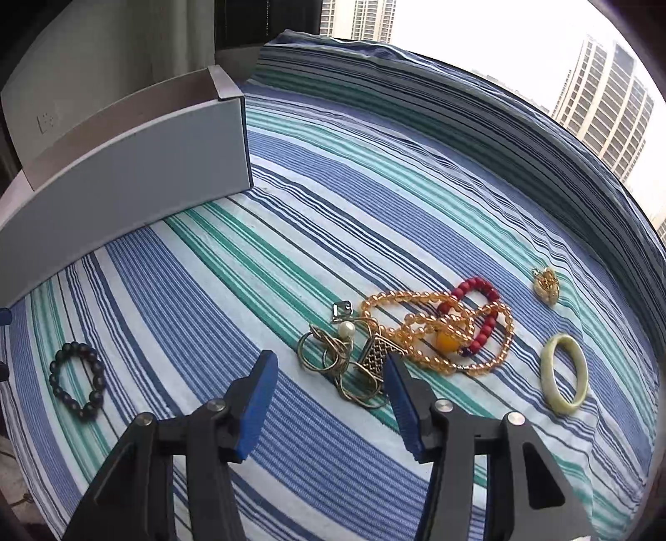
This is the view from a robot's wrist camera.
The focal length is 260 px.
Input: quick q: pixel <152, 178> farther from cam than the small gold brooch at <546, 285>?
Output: no
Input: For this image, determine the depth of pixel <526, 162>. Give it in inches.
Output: 10.9 inches.
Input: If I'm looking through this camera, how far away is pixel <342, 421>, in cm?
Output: I'd estimate 13.9 centimetres.
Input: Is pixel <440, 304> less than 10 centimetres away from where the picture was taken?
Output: no
